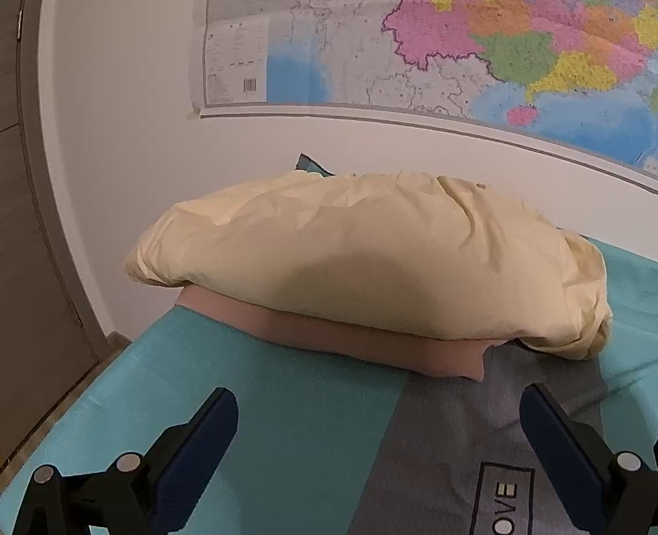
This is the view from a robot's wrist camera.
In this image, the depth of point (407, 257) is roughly 24.9 cm.
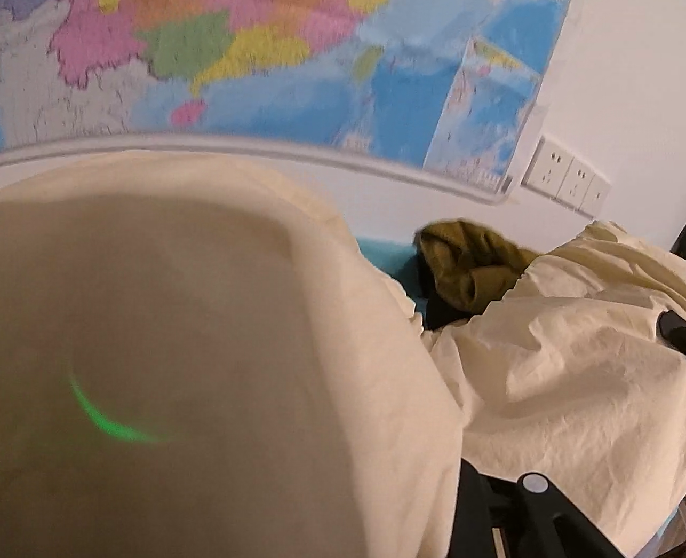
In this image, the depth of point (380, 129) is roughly 35.8 cm.
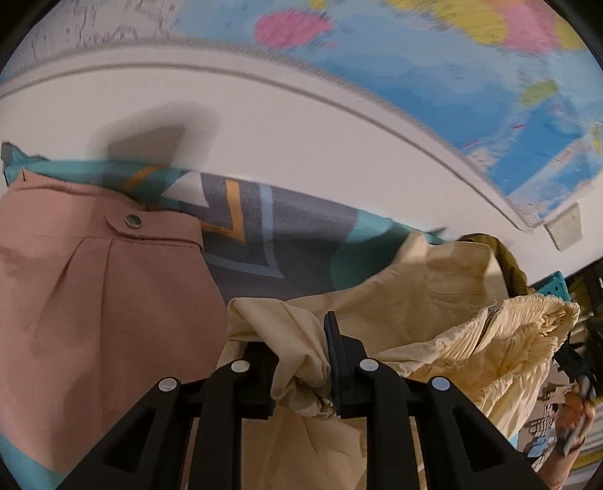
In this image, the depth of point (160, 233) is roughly 16.8 cm.
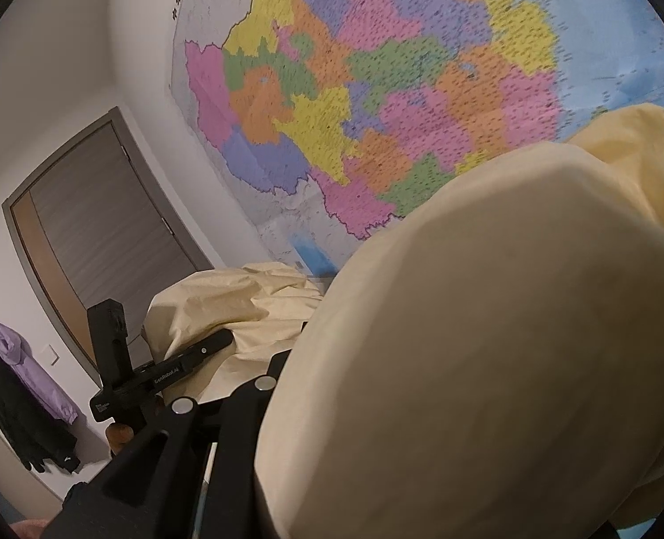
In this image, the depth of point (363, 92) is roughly 22.5 cm.
